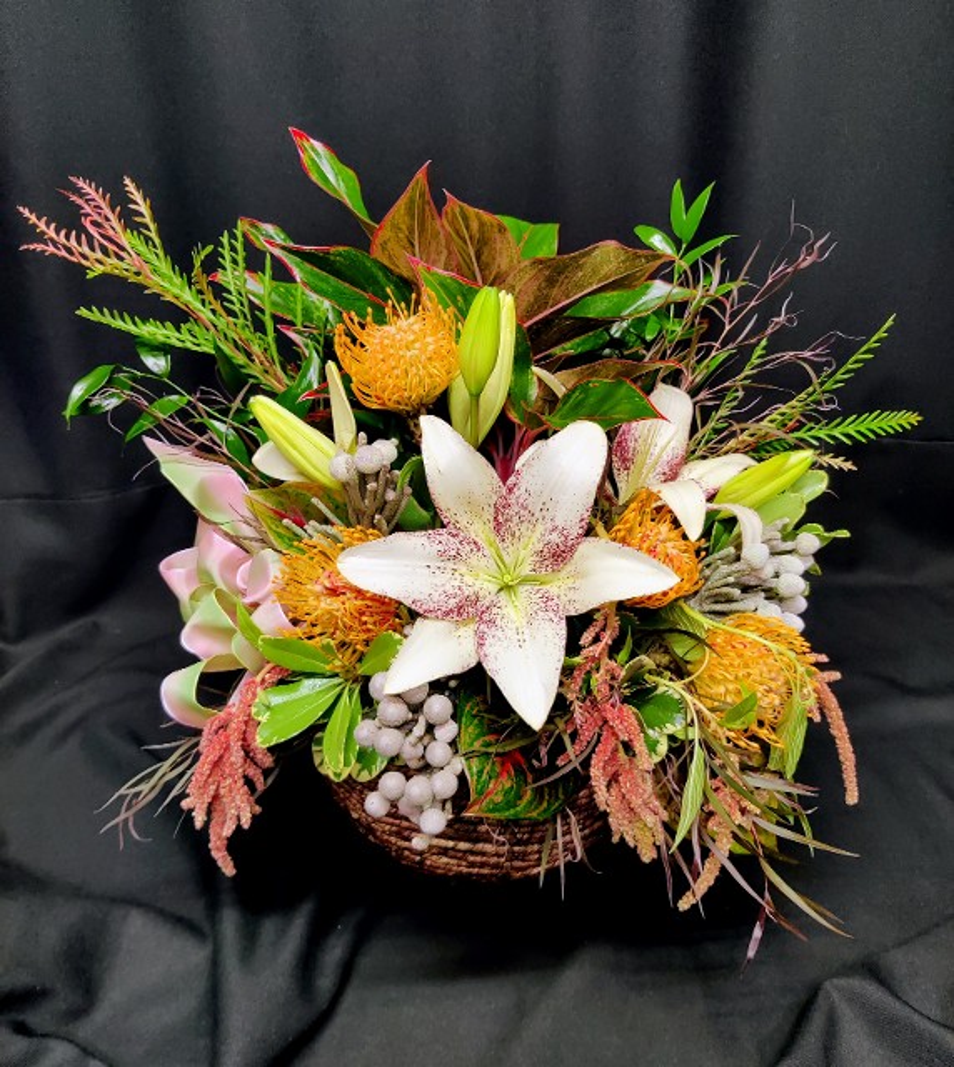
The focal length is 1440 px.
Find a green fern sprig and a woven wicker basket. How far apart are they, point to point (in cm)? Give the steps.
Green fern sprig: at (846, 430), depth: about 90.5 cm
Woven wicker basket: at (482, 839), depth: about 82.8 cm
Offset in the image plane: about 33.1 cm
Depth offset = 90.5 - 82.8 = 7.7 cm
Straight-line distance = sqrt(offset in the image plane^2 + depth offset^2) = sqrt(33.1^2 + 7.7^2) = 34.0 cm
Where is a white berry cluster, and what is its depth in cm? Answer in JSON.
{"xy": [419, 756], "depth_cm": 78.1}
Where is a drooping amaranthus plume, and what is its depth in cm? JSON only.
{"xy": [614, 742], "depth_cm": 75.4}
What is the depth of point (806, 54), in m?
1.045
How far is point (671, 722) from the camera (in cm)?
77.1
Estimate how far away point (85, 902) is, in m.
0.920
